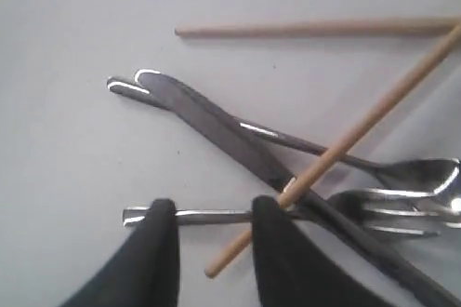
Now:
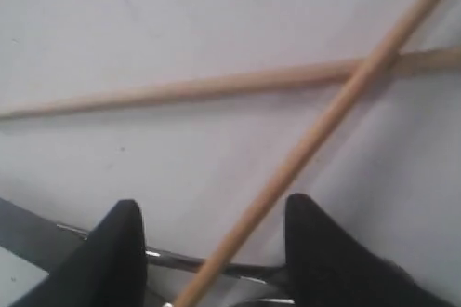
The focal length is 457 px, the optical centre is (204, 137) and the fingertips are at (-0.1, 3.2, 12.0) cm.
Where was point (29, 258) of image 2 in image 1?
[200, 131]
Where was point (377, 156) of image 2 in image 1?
out of view
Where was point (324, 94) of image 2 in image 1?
[432, 44]
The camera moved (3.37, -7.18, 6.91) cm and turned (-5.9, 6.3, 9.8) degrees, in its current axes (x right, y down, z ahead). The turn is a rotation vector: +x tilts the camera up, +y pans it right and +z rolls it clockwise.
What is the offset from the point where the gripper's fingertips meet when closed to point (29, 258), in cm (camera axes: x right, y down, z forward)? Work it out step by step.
In image 1: (200, 131)
Lens distortion: small
Without the rotation = (200, 131) rotated by (5.9, -6.3, -9.8) degrees = (144, 89)
Shift in y = 89 - 258 = -169 px
Pixels from centre = 89 - 137 = -48 px
Depth = (focal length · move down - pixels from centre · move ahead) / shift = (457 · (-7.18) - (-48) · 6.91) / (-169) = (-3281.26 - (-331.68)) / (-169) = -2949.58 / (-169) = 17.5 cm
Right of the camera = (x - centre x) · depth / focal length = (29 - 204) · 17.5 / 457 = -6.7 cm
Down from the camera = (y - centre y) · depth / focal length = (258 - 137) · 17.5 / 457 = 4.6 cm
From the fingertips = (right, down, depth) - fingertips = (-6.7, 4.6, 17.5) - (-0.1, 3.2, 12.0) = (-6.6, 1.4, 5.5) cm
Between the fingers? no
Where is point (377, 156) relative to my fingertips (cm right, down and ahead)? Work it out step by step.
In image 1: out of view, so can't triangulate
Estimated depth ≈ 16.2 cm
Right of the camera = (x - centre x) · depth / focal length = (377 - 204) · 16.2 / 457 = 6.1 cm
Down from the camera = (y - centre y) · depth / focal length = (156 - 137) · 16.2 / 457 = 0.7 cm
From the fingertips = (right, down, depth) - fingertips = (6.1, 0.7, 16.2) - (-0.1, 3.2, 12.0) = (6.2, -2.5, 4.2) cm
Between the fingers? no
